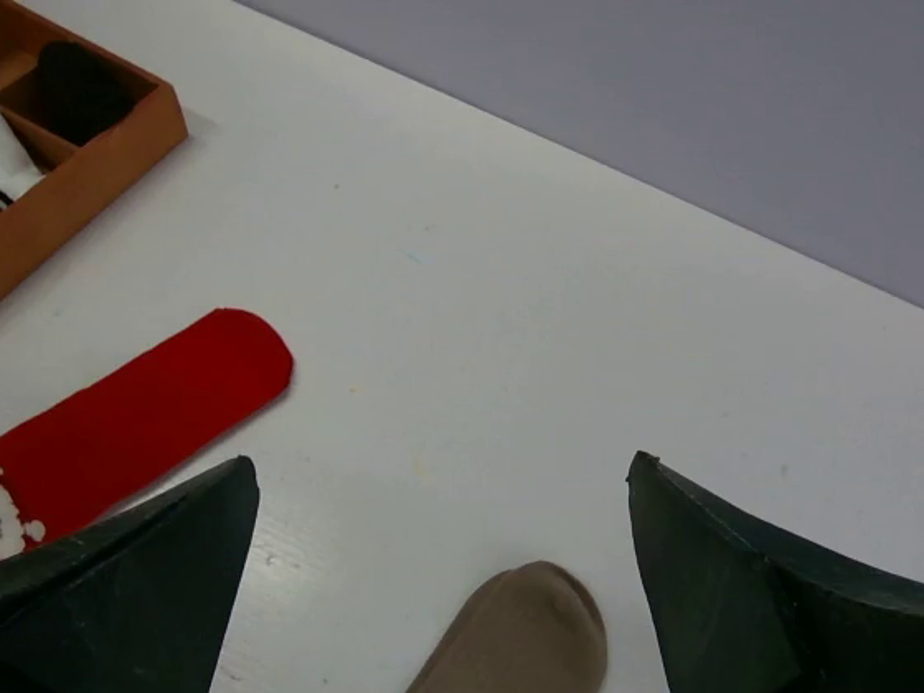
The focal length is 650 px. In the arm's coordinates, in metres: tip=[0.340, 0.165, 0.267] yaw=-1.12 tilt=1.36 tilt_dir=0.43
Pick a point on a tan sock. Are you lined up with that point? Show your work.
Tan sock: pixel (517, 667)
Going straight down, the gripper lands at: (406, 628)
Gap right in the picture ≈ 0.064 m
Gap up in the picture ≈ -0.020 m
Picture right, in the arm's axes = (cos(yaw), sin(yaw)) = (cos(-1.12), sin(-1.12)) = (0.436, -0.900)
Picture up, in the arm's axes = (-sin(yaw), cos(yaw)) = (0.900, 0.436)
Move = gap right × picture right + gap up × picture up = 0.064 × (0.436, -0.900) + (-0.020) × (0.900, 0.436) = (0.010, -0.066) m
Goal = tip + move = (0.340, 0.165) + (0.010, -0.066) = (0.350, 0.099) m
Length of the move = √(0.010² + (-0.066)²) = 0.067 m
Lined up (within 0.02 m)? 0.067 ≥ 0.02, so no
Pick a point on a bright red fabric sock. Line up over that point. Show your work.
Bright red fabric sock: pixel (37, 485)
Going straight down, the gripper lands at: (406, 628)
Gap right in the picture ≈ -0.221 m
Gap up in the picture ≈ 0.073 m
Picture right, in the arm's axes = (cos(yaw), sin(yaw)) = (cos(-1.12), sin(-1.12)) = (0.436, -0.900)
Picture up, in the arm's axes = (-sin(yaw), cos(yaw)) = (0.900, 0.436)
Move = gap right × picture right + gap up × picture up = -0.221 × (0.436, -0.900) + 0.073 × (0.900, 0.436) = (-0.031, 0.231) m
Goal = tip + move = (0.340, 0.165) + (-0.031, 0.231) = (0.309, 0.396) m
Length of the move = √((-0.031)² + 0.231²) = 0.233 m
Lined up already (within 0.02 m)? 0.233 ≥ 0.02, so no
